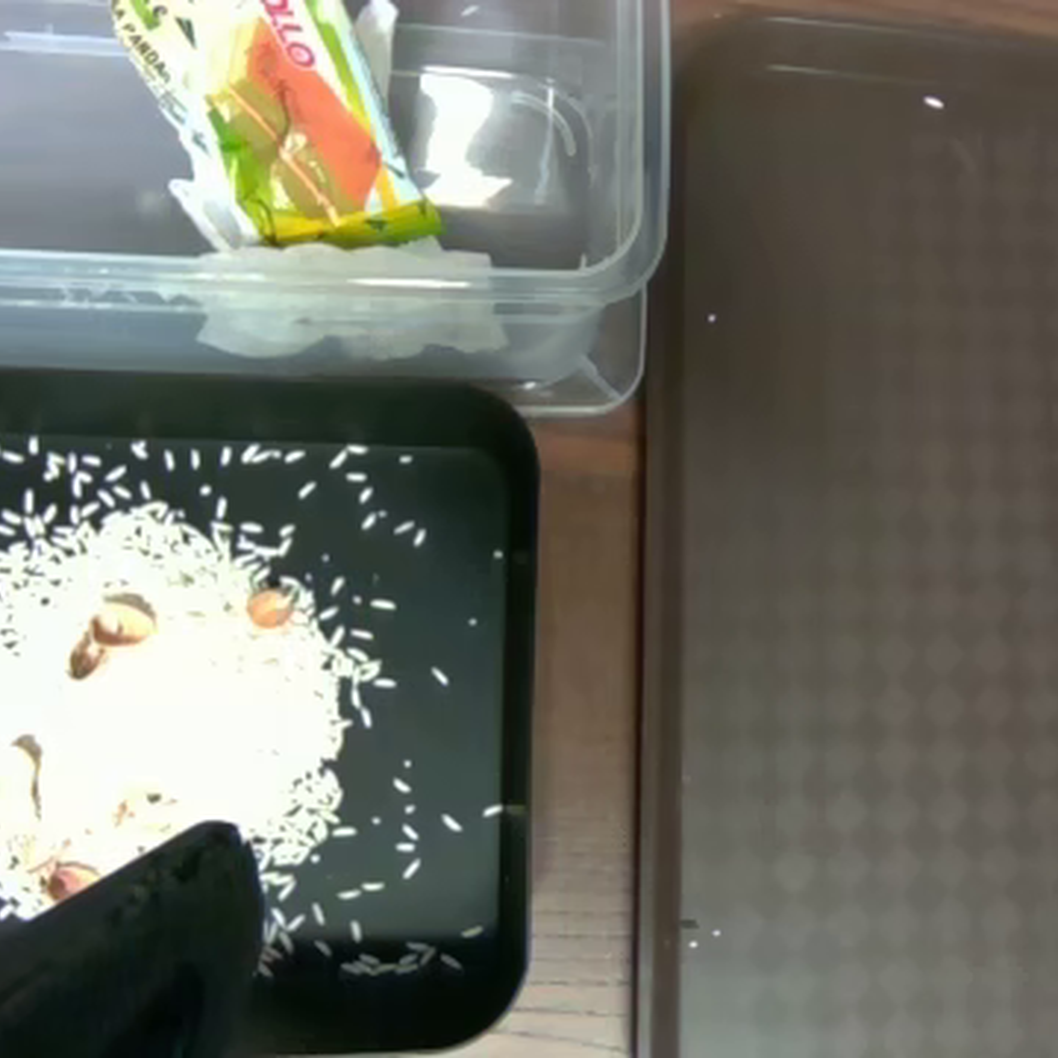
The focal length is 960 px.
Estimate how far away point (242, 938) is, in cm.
9.3
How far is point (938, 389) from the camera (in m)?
0.35
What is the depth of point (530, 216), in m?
0.34
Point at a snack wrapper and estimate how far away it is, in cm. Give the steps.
Pixel: (251, 63)
Endpoints: (187, 148), (372, 82)
Size in the image = √((372 - 187)² + (148 - 82)²) = 196 px
Real size ≈ 5.6 cm
Distance from the camera = focal length × real size / size in the image = 960 × 5.6 / 196 = 27.4 cm
